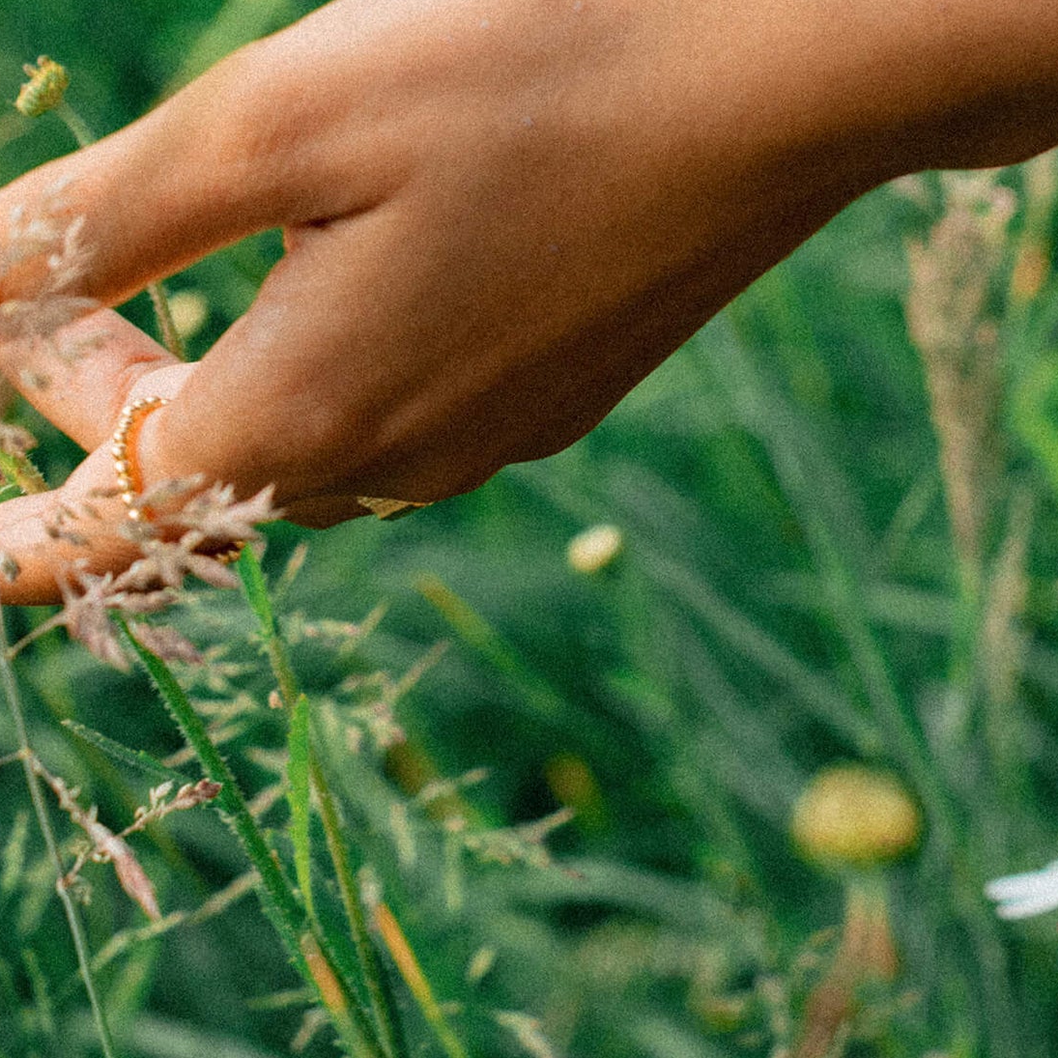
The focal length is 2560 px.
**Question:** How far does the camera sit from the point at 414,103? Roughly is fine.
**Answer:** 324 mm

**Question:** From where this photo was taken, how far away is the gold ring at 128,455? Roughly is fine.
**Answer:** 337 mm

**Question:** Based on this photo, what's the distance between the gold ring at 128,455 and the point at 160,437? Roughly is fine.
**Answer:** 6 mm

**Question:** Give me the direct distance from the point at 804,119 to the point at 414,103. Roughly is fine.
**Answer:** 50 mm

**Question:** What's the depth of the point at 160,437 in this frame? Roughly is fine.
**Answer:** 334 mm

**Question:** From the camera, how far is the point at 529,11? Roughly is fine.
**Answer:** 327 mm

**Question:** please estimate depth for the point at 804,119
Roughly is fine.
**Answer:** 330 mm

